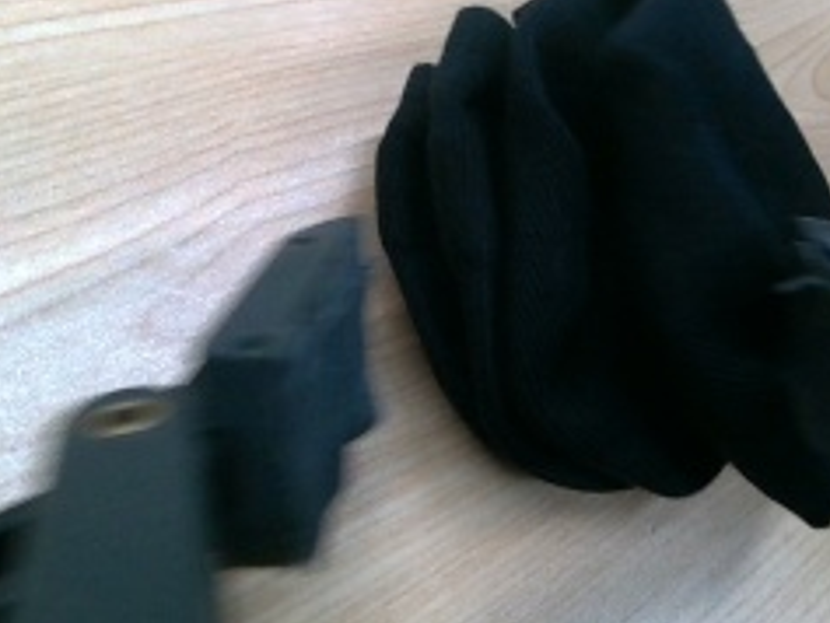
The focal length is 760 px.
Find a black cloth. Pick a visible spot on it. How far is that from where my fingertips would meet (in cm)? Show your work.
Where the fingertips would meet: pixel (569, 305), depth ≈ 11.2 cm
Black cloth: pixel (600, 176), depth ≈ 10.4 cm
Ahead = object depth − fingertip depth = 10.4 − 11.2 = -0.8 cm
Right of the fingertips ≈ 0.3 cm
Down from the fingertips ≈ -1.8 cm
Distance = √(ahead² + right² + down²) = √((-0.8)² + 0.3² + (-1.8)²) = 2.0 cm
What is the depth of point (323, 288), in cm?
7.8
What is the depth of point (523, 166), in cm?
10.2
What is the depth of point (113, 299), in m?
0.11
